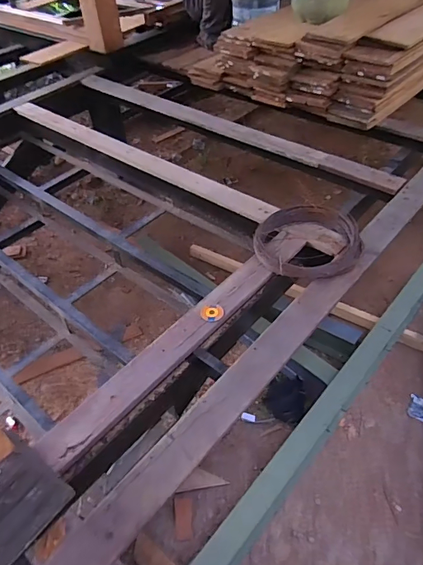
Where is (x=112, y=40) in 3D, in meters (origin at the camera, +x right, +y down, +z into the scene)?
(-0.546, -1.327, 2.384)

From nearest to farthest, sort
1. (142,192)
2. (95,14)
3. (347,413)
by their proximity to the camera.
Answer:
(347,413) → (142,192) → (95,14)

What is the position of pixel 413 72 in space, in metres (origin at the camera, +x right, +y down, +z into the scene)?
(0.839, -0.869, 1.798)

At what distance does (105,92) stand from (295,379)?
1885 mm

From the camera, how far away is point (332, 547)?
4.370 ft

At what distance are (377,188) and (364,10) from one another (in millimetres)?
814

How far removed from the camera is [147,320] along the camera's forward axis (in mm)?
2047

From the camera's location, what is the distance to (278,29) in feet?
6.15

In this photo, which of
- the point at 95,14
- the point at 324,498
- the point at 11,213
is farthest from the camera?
the point at 11,213

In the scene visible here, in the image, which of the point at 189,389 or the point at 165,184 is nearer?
the point at 189,389

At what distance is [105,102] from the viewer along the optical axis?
2.58 meters

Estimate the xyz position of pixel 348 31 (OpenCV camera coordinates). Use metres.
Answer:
(0.538, -0.987, 1.706)

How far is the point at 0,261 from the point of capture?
1.76 metres

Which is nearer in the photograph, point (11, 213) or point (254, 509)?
point (254, 509)

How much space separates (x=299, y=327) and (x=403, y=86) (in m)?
1.27

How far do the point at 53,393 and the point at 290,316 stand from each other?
109.4 cm

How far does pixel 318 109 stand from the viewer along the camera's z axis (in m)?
1.86

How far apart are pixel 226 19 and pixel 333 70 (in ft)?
3.60

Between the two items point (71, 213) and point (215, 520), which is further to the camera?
point (71, 213)

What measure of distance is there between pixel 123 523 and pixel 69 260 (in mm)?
1915

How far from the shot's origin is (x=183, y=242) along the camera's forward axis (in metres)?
2.54

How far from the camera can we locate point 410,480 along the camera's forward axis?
58.25 inches

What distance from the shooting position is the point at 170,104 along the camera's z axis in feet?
7.00
